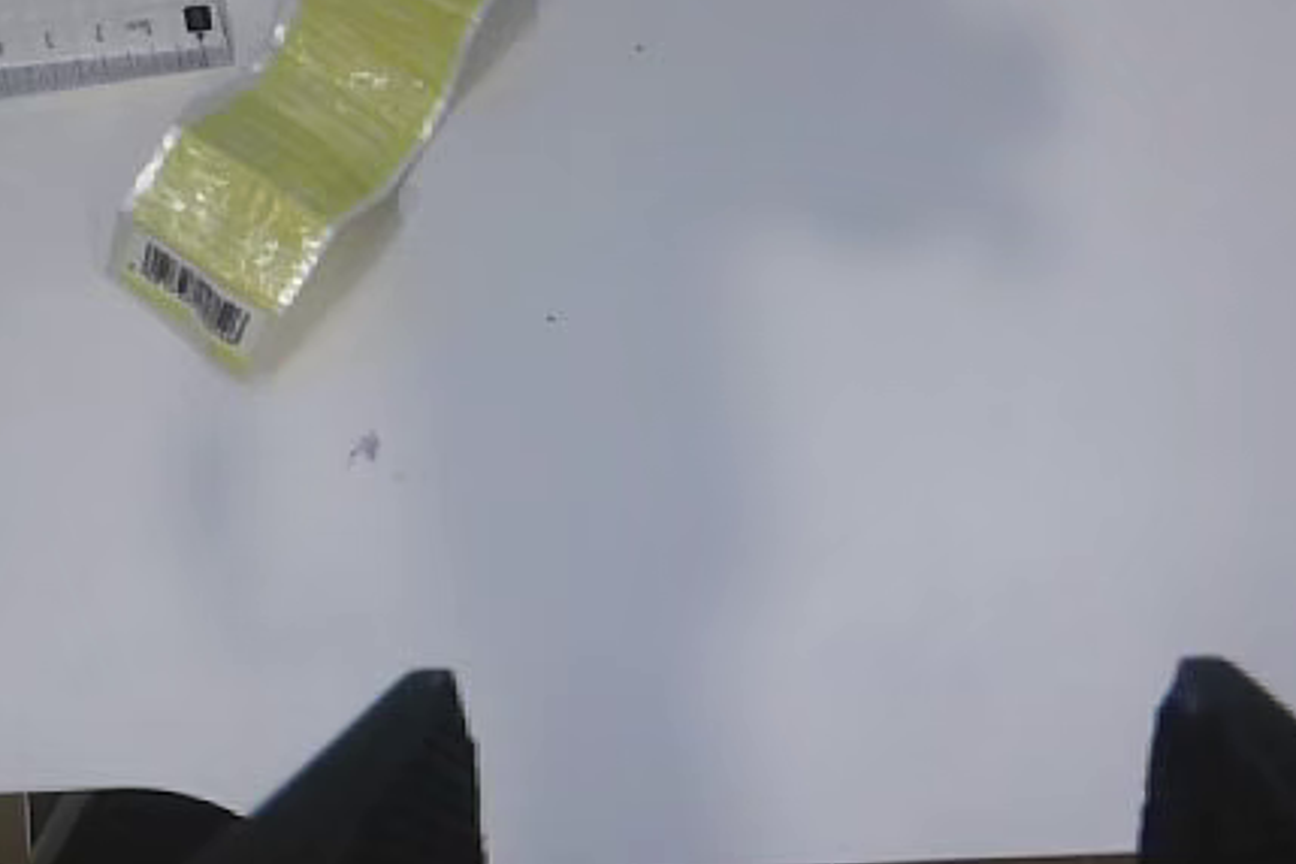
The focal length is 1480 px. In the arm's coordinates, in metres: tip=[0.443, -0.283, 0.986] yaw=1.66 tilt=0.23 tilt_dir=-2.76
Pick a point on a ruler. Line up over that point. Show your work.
Ruler: pixel (28, 16)
Spot straight below the gripper: (847, 328)
Offset right in the image: about -0.171 m
Offset up in the image: about 0.064 m
Image right, in the arm's axes = (cos(yaw), sin(yaw)) = (cos(1.66), sin(1.66)) = (-0.089, 0.996)
Image up, in the arm's axes = (-sin(yaw), cos(yaw)) = (-0.996, -0.089)
Move = offset right * image right + offset up * image up = -0.171 * (-0.089, 0.996) + 0.064 * (-0.996, -0.089) = (-0.049, -0.176) m
Goal = tip + move = (0.443, -0.283) + (-0.049, -0.176) = (0.394, -0.459) m
Distance to move = sqrt((-0.049)^2 + (-0.176)^2) = 0.183 m
Lined up already (within 0.02 m)? 0.183 >= 0.02, so no
